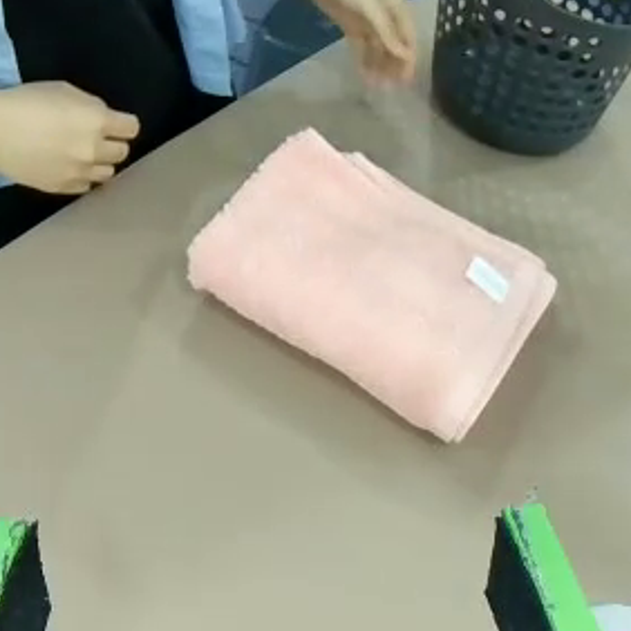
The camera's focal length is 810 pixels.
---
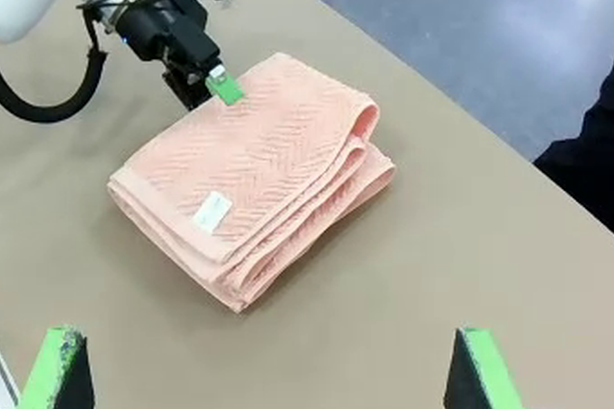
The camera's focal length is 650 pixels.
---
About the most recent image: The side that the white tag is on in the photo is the left.
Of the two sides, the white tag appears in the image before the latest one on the right.
